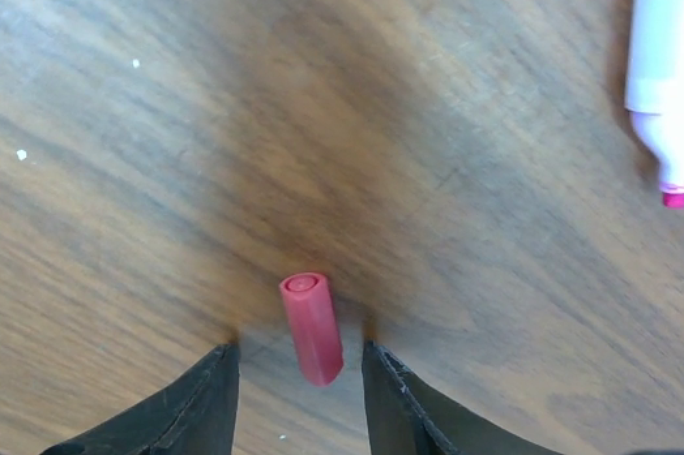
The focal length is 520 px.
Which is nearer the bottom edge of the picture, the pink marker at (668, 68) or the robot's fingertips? the robot's fingertips
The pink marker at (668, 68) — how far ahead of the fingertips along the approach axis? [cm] 1.4 cm
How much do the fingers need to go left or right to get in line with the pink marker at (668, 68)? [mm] 72 mm right
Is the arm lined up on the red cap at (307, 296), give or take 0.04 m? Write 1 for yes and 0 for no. 1
